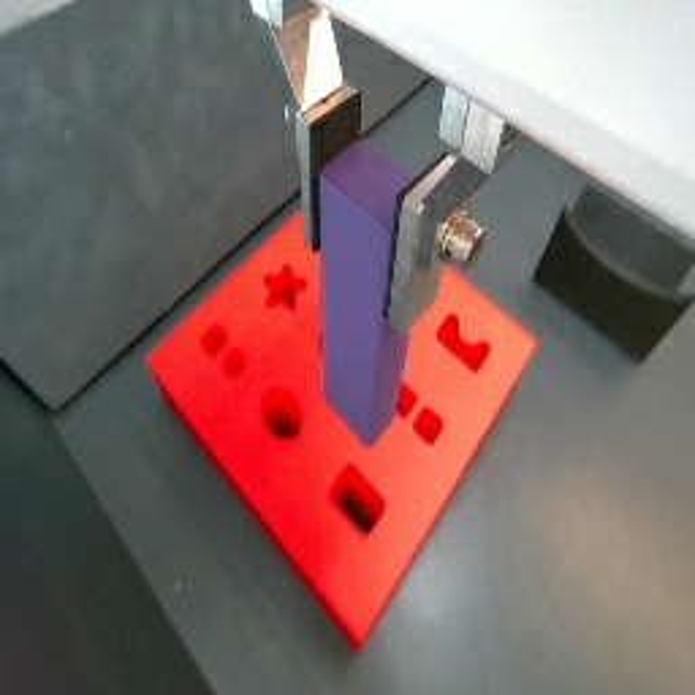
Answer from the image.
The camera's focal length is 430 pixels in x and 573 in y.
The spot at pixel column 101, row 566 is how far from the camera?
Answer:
0.283 metres
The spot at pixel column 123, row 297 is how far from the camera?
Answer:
0.392 metres
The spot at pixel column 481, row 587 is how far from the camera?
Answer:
0.318 metres
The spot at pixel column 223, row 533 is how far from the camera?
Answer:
0.332 metres
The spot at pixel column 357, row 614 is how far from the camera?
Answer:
0.265 metres
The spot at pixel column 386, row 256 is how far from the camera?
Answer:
0.132 metres
